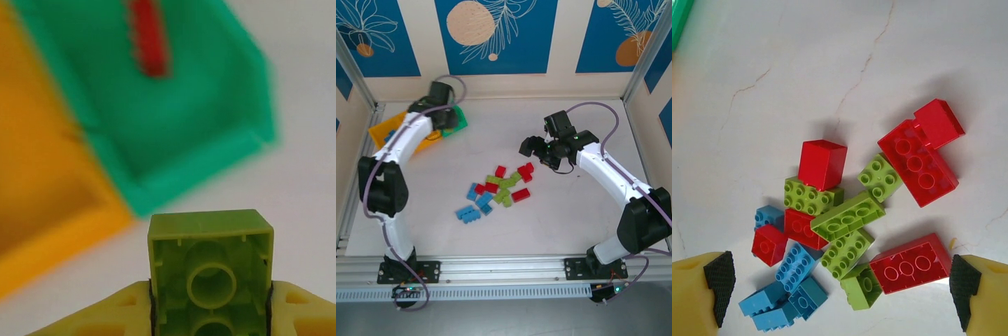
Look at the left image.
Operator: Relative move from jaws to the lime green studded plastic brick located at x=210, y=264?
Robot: 0.0 in left, 0.8 in up, 0.3 in back
